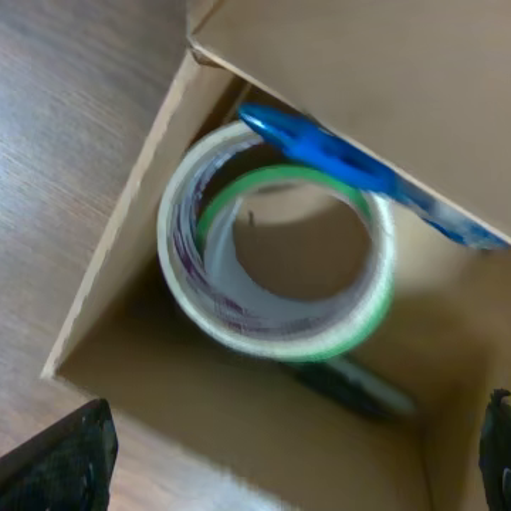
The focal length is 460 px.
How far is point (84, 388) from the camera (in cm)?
17.4
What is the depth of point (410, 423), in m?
0.277
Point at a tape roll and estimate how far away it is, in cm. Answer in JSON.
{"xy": [267, 325], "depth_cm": 19.4}
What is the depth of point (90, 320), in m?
0.180
